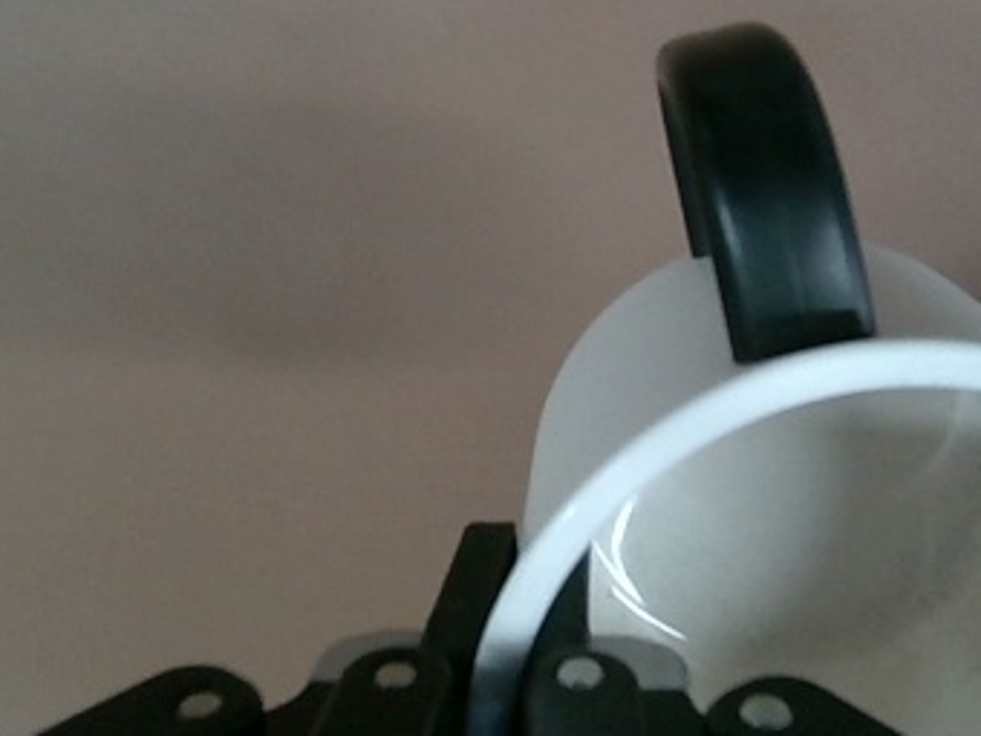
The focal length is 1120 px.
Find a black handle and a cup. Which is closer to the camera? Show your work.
Black handle: pixel (757, 163), depth ≈ 11.7 cm
Cup: pixel (921, 518), depth ≈ 18.5 cm
Comparison: 11.7 < 18.5
Closer to the camera: black handle
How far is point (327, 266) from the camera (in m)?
0.407
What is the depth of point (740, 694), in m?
0.114
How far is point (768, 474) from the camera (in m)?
0.187
